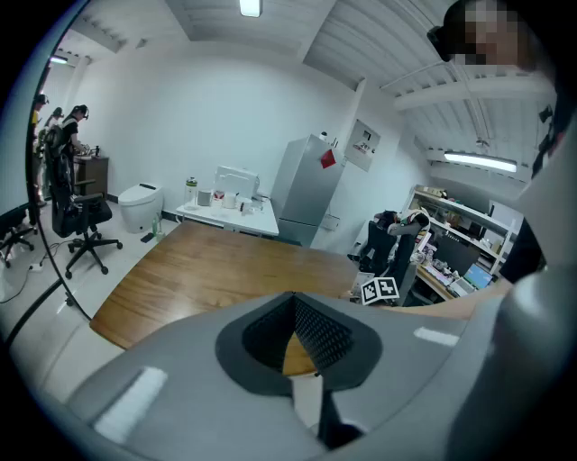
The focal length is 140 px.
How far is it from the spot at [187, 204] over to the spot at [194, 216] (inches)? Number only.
4.4

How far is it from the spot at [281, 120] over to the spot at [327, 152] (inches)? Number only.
31.9

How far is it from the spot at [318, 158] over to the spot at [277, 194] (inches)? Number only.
23.0

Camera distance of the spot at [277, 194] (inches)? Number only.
59.1

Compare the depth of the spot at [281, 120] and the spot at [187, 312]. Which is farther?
spot at [281, 120]

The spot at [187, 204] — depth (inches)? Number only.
27.0

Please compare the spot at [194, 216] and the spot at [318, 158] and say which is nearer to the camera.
spot at [194, 216]

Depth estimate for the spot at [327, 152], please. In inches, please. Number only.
46.6

